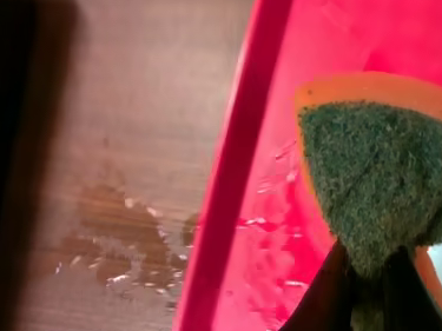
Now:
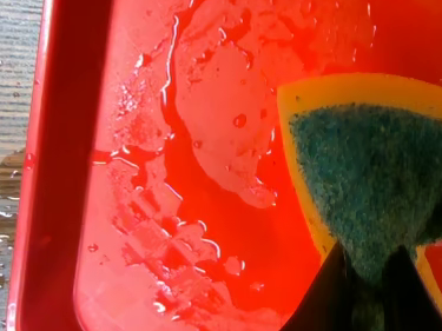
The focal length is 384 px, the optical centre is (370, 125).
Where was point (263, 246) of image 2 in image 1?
hidden
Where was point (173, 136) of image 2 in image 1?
[291, 213]
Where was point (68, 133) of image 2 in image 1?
[226, 204]
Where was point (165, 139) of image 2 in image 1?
[286, 215]
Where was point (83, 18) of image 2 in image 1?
[245, 126]
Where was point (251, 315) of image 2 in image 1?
out of view
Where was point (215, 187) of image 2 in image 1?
[316, 258]
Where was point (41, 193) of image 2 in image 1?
[204, 245]
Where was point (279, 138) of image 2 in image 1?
hidden
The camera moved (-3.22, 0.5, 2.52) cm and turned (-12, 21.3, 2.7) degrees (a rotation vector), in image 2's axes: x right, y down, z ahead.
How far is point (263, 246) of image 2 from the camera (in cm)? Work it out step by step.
Match in image 1: hidden, so can't triangulate
Depth by eye ≈ 16.5 cm
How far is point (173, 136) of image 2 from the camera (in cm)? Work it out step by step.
Match in image 1: (291, 213)
Lens distortion: small
With the camera's turn undone = (291, 213) rotated by (12, -21.3, -2.7) degrees = (129, 145)
Shift in x = 129 - 173 = -44 px
Pixels from centre = 129 - 370 = -241 px
Depth = (focal length * move right - pixels from centre * move ahead) / shift = (384 * (-3.22) - (-241) * 2.52) / (-44) = (-1236.48 - (-607.32)) / (-44) = -629.16 / (-44) = 14.3 cm
